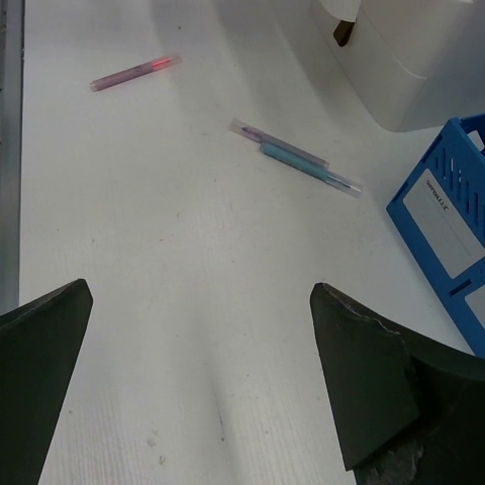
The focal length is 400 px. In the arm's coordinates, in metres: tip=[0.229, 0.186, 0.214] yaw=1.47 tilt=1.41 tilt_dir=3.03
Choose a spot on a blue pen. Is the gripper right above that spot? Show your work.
Blue pen: pixel (348, 186)
Where the gripper would land: (194, 391)
Error right in the picture ≈ 0.154 m
Error up in the picture ≈ 0.208 m
Picture right, in the arm's axes = (cos(yaw), sin(yaw)) = (cos(1.47), sin(1.47)) = (0.101, 0.995)
Picture up, in the arm's axes = (-sin(yaw), cos(yaw)) = (-0.995, 0.101)
Move = error right × picture right + error up × picture up = 0.154 × (0.101, 0.995) + 0.208 × (-0.995, 0.101) = (-0.191, 0.174) m
Target = tip + move = (0.229, 0.186) + (-0.191, 0.174) = (0.038, 0.360) m
Length of the move = √((-0.191)² + 0.174²) = 0.258 m
Lined up (within 0.02 m)? 0.258 ≥ 0.02, so no
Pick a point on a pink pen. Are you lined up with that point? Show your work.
Pink pen: pixel (168, 61)
Where the gripper would land: (194, 391)
Error right in the picture ≈ -0.050 m
Error up in the picture ≈ 0.400 m
Picture right, in the arm's axes = (cos(yaw), sin(yaw)) = (cos(1.47), sin(1.47)) = (0.101, 0.995)
Picture up, in the arm's axes = (-sin(yaw), cos(yaw)) = (-0.995, 0.101)
Move = error right × picture right + error up × picture up = -0.050 × (0.101, 0.995) + 0.400 × (-0.995, 0.101) = (-0.403, -0.009) m
Target = tip + move = (0.229, 0.186) + (-0.403, -0.009) = (-0.174, 0.177) m
Length of the move = √((-0.403)² + (-0.009)²) = 0.403 m
Lined up (within 0.02 m)? 0.403 ≥ 0.02, so no
